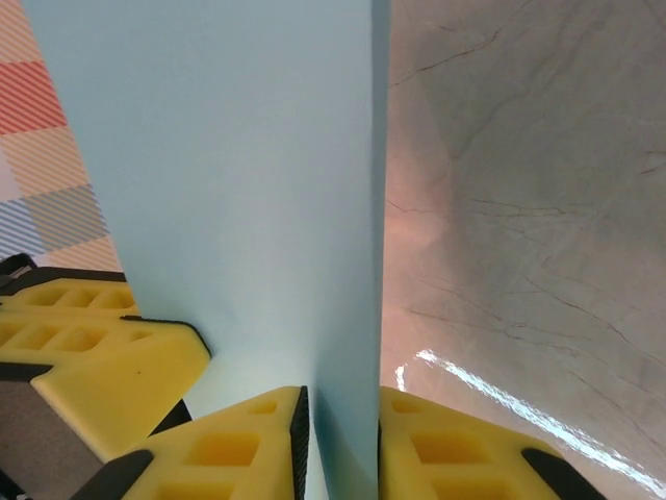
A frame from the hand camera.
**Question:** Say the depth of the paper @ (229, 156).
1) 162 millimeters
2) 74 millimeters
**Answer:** 2

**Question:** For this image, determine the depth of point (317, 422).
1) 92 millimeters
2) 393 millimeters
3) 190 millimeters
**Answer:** 1

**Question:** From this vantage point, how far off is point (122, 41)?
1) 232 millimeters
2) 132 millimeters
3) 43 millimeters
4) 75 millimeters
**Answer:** 4

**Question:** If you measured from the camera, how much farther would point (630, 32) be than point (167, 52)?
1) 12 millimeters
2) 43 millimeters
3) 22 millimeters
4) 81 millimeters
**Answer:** 3

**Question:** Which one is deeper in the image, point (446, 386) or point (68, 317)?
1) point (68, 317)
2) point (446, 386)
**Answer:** 2

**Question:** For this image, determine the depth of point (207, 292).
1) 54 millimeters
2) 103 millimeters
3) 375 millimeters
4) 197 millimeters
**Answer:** 2

